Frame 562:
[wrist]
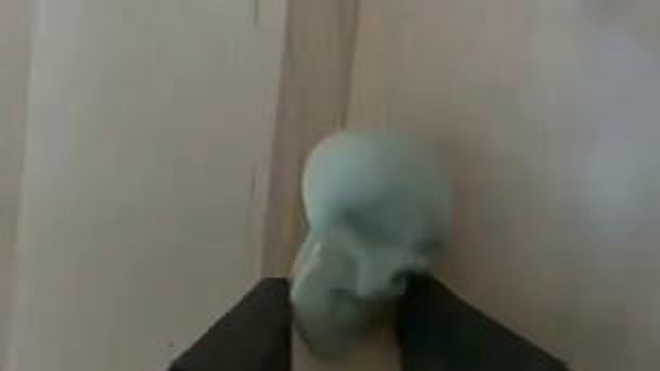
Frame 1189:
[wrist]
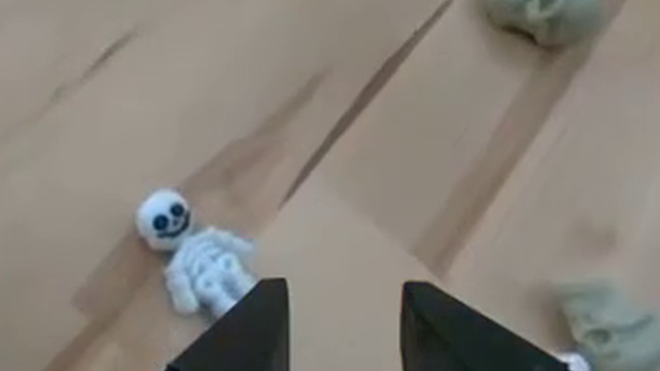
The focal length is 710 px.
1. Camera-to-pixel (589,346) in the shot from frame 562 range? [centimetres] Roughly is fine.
11
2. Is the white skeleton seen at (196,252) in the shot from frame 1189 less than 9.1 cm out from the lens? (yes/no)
no
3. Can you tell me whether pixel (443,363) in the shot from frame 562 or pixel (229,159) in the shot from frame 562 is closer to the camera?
pixel (443,363) in the shot from frame 562
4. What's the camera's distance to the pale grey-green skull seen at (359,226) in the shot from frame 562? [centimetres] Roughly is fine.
10
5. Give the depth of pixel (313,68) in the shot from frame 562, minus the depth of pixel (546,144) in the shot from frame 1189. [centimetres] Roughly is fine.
-10
